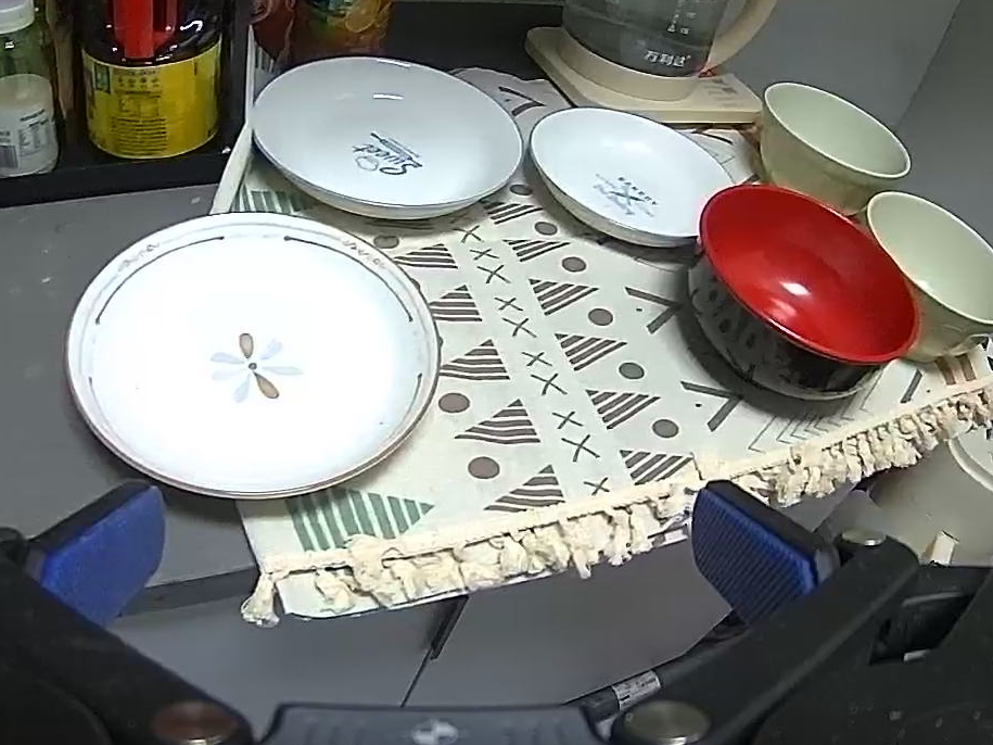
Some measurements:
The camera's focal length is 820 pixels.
**hey, in this photo is the larger white round plate located at (243, 356) on the left or right side of the red-rimmed bowl located at (804, 302)? Format: JSON**
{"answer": "left"}

**Does the larger white round plate located at (243, 356) measure more than 80 mm in width? Format: JSON**
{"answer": true}

